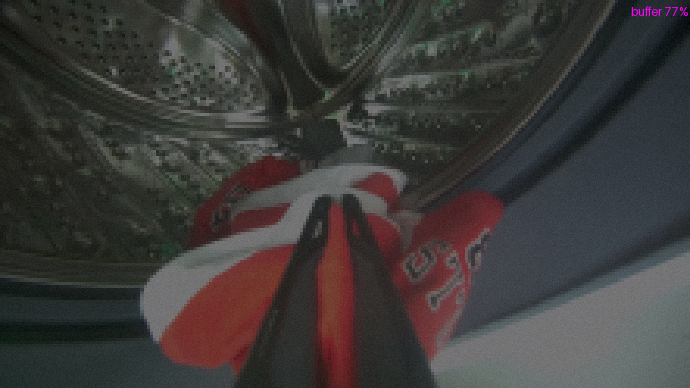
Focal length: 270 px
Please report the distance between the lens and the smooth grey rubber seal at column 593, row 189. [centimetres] The smooth grey rubber seal at column 593, row 189 sits about 13.0 cm away.
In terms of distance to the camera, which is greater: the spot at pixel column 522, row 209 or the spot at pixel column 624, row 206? The spot at pixel column 522, row 209 is the more distant one.
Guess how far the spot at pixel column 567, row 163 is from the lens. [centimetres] 14.1 cm from the camera.
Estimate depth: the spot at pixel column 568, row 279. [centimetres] 13.7 cm, roughly.
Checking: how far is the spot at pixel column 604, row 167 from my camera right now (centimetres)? The camera is 12.6 cm from the spot at pixel column 604, row 167.
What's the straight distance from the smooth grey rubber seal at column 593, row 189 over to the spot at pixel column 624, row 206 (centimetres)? About 1.5 cm apart.
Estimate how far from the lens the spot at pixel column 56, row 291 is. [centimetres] That's 12.7 cm.
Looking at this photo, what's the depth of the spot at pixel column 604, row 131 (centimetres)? Estimated at 12.6 cm.
